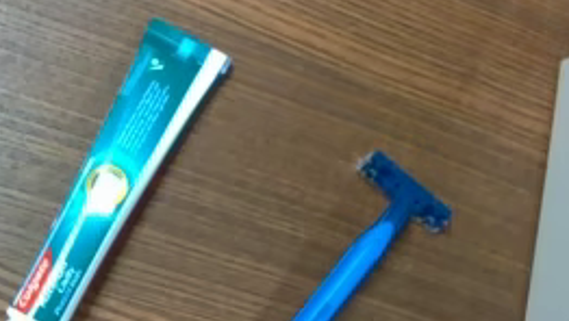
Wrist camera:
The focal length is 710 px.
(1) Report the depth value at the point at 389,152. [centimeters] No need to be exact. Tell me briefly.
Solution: Somewhere near 29 centimetres.
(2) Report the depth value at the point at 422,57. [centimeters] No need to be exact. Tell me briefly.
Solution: Estimated at 30 centimetres.
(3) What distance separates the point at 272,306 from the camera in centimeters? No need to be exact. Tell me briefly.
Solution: Estimated at 27 centimetres.
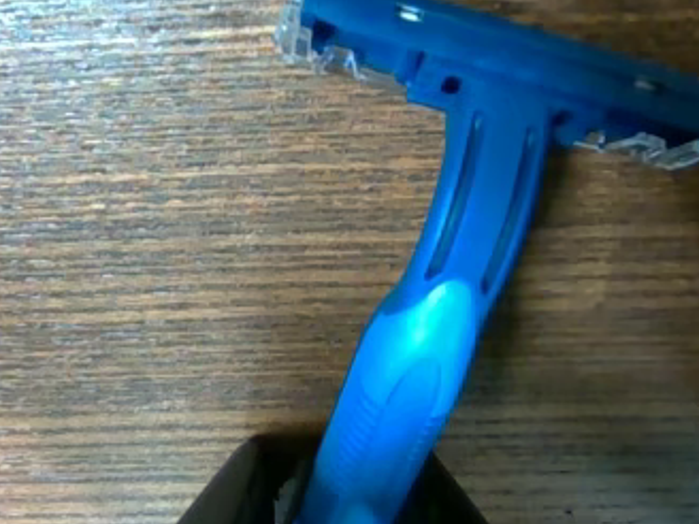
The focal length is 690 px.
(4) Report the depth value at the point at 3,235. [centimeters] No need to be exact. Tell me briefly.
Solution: Somewhere near 8 centimetres.
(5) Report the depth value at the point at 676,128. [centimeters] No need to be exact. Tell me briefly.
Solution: Estimated at 6 centimetres.
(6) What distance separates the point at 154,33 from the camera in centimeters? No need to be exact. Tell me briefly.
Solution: Estimated at 7 centimetres.
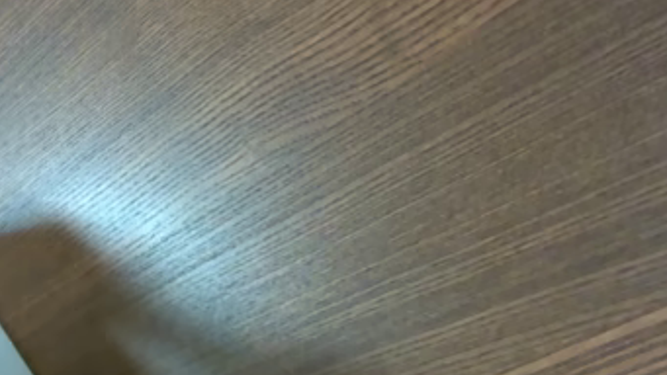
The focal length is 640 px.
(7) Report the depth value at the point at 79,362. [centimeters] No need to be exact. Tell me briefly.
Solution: Somewhere near 32 centimetres.
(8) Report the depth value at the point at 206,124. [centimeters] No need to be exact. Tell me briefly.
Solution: Estimated at 28 centimetres.
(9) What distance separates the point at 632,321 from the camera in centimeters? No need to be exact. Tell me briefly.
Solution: Estimated at 23 centimetres.
